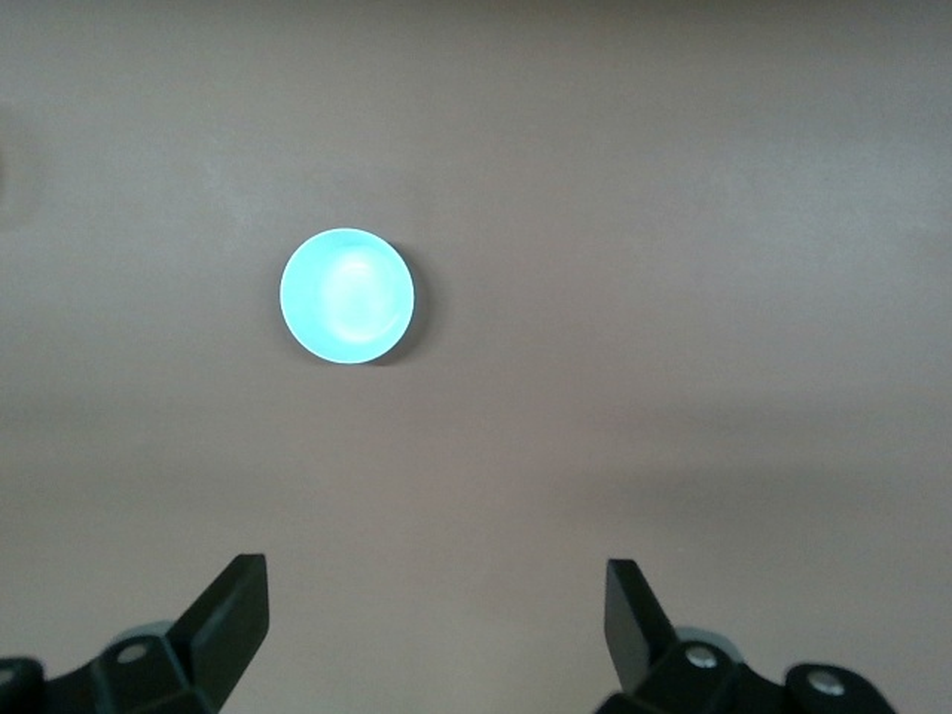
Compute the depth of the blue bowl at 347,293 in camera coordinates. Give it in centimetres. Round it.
55 cm.

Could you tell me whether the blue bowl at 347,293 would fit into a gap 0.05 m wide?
No.

